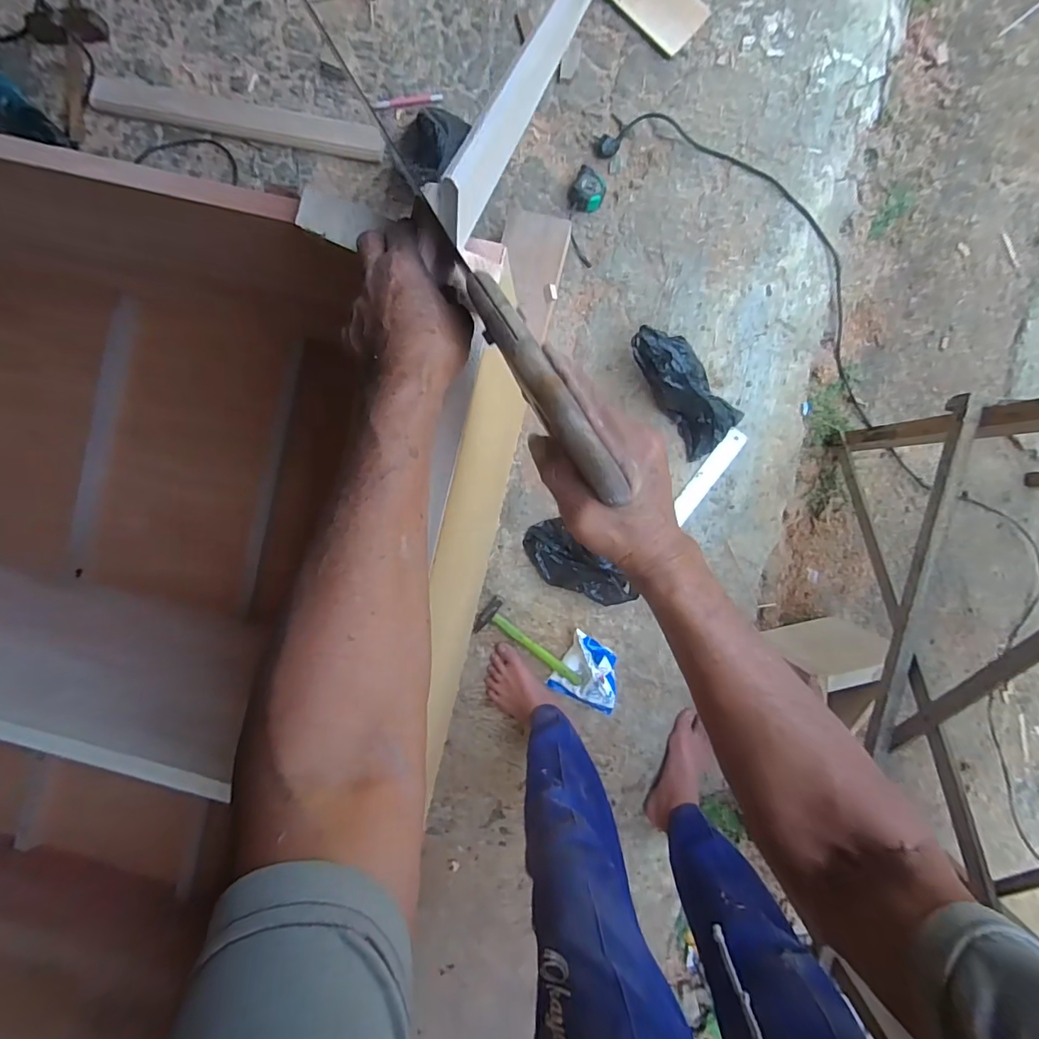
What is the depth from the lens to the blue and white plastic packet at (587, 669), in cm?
100.6
